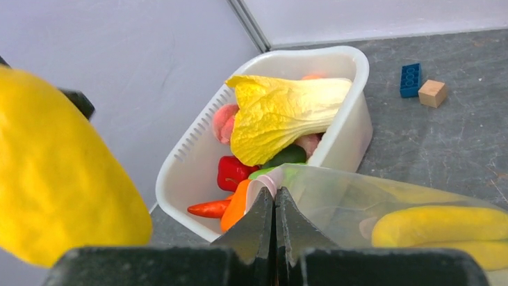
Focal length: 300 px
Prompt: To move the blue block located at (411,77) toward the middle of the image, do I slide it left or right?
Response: left

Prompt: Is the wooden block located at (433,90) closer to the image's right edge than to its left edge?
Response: yes

